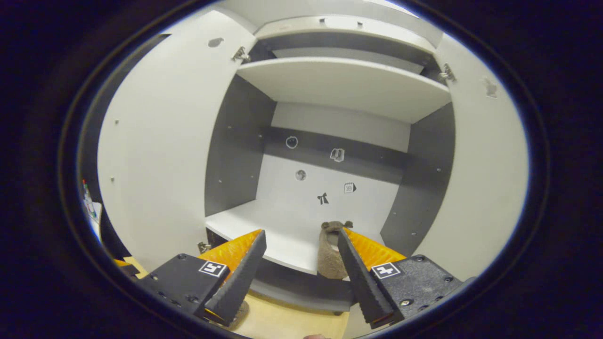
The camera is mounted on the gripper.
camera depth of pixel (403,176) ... 40.1 cm
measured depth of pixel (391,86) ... 22.4 cm
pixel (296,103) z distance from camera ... 48.0 cm
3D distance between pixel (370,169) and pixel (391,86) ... 29.4 cm
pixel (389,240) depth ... 34.3 cm
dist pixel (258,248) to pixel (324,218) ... 41.0 cm
